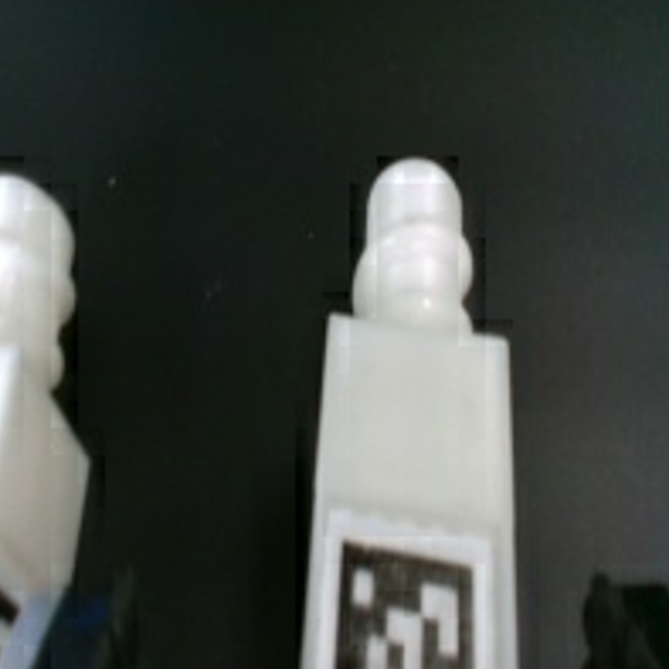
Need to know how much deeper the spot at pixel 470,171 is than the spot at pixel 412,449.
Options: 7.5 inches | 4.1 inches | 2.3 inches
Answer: 2.3 inches
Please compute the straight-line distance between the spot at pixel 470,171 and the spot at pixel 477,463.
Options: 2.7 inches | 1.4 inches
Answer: 2.7 inches
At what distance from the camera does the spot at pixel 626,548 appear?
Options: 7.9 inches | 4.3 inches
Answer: 4.3 inches
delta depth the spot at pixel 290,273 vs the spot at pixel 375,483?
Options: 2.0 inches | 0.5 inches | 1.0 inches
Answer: 2.0 inches
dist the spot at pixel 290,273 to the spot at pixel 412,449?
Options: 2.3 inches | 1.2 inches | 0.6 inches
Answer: 2.3 inches
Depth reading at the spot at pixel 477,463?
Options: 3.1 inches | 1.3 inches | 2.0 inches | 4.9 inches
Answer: 3.1 inches
